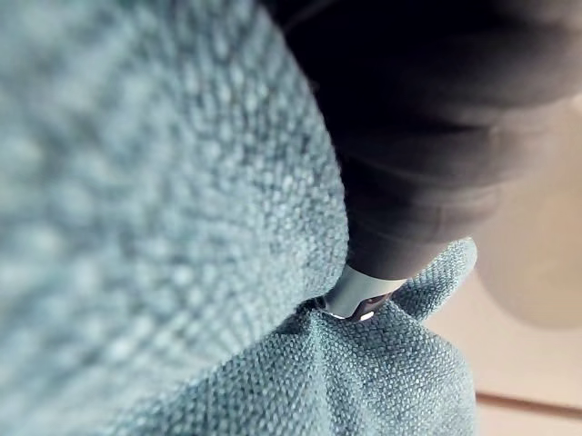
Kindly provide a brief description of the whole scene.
Blue-green woven fabric fills the left and lower parts of the view, with its folds gathered around a shiny metallic piece. A dark, rounded object with bands extends from that piece towards the top of the view. The background on the right is a blurred, pale beige surface with a darker line near the bottom.
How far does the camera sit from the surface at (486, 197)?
8.1 cm
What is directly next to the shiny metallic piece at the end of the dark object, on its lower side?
Blue-green woven fabric.
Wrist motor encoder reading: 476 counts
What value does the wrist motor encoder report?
476 counts.
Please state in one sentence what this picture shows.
The picture is a close-up of blue-green woven fabric gathered around the shiny metallic end of a dark, blurred object.
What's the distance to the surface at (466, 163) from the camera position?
7.2 cm
